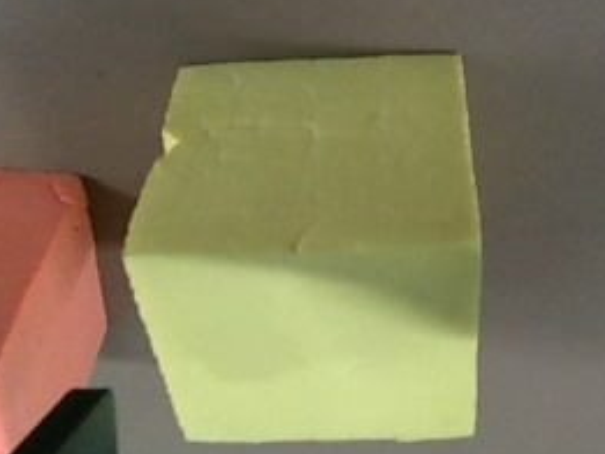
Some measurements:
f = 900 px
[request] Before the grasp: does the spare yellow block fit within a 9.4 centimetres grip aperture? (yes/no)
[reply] yes
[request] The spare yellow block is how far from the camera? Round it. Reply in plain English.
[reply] The camera sees the spare yellow block at a depth of 16 centimetres.
